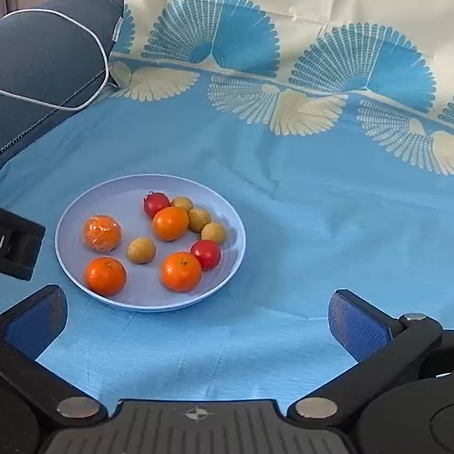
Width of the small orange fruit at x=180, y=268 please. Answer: 3.8 cm or so.
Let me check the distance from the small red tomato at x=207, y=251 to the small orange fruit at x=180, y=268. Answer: About 3.8 cm, straight-line.
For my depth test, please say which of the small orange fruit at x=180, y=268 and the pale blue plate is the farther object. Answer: Farther: the pale blue plate
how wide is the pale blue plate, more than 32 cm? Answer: No.
